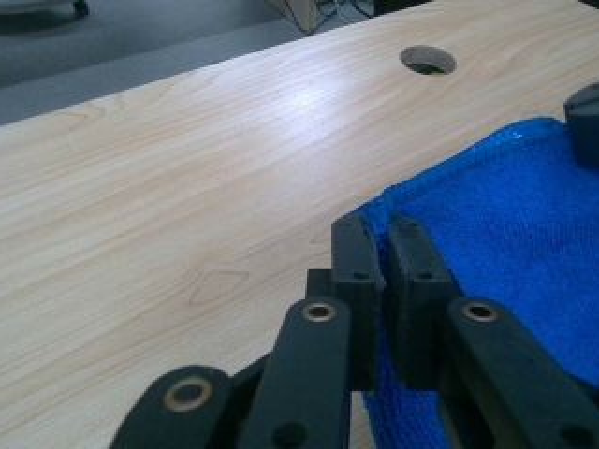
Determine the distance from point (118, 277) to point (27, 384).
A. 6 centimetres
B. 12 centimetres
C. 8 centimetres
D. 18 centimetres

A.

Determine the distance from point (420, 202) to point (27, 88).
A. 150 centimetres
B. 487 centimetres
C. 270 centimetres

A.

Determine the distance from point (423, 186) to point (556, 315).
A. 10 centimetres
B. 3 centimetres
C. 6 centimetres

C.

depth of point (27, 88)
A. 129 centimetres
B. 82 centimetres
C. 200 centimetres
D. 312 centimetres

A.

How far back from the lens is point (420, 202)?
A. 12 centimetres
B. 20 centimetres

A.

